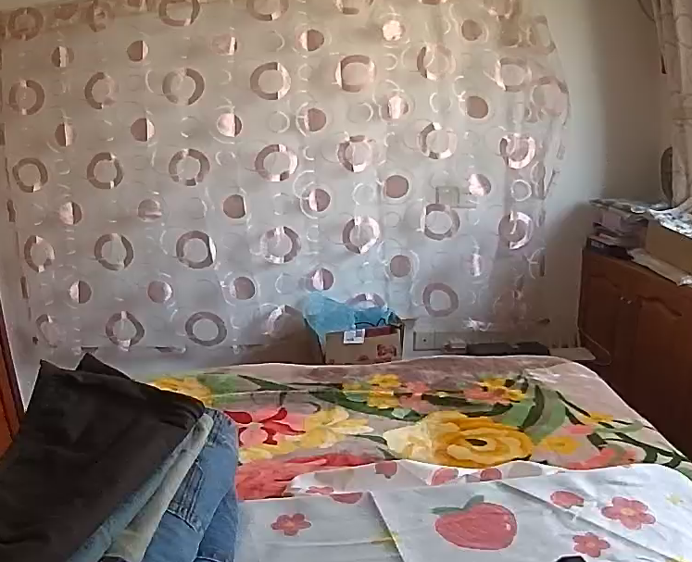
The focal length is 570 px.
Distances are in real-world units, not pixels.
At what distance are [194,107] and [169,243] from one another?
19.93 inches

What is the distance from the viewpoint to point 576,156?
2170 mm

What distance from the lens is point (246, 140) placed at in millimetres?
2026

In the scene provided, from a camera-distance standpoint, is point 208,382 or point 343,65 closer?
point 208,382

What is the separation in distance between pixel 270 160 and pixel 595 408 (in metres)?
1.370

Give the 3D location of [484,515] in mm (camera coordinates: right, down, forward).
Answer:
(127, 206, 476)

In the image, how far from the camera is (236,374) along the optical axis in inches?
59.59

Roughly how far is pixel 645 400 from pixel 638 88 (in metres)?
1.315

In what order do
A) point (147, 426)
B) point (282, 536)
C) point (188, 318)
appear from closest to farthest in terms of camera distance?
1. point (147, 426)
2. point (282, 536)
3. point (188, 318)

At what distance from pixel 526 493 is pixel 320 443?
69.4 cm

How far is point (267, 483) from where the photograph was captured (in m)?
0.992

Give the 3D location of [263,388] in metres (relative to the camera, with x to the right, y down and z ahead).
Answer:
(-0.210, 0.270, 1.437)

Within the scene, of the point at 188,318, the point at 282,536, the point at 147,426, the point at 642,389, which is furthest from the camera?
the point at 188,318

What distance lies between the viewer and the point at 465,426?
1.205m

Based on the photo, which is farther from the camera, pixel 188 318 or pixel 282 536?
pixel 188 318

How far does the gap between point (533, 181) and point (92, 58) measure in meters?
1.708

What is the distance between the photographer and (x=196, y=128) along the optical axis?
6.543 ft

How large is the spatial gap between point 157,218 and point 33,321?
64.4 centimetres

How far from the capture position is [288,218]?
209.1cm

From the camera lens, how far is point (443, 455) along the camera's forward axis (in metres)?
1.083

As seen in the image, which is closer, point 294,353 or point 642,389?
point 642,389

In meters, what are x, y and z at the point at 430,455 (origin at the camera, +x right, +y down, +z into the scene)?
(0.167, 0.339, 1.085)

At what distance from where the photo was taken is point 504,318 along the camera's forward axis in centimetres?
221.9
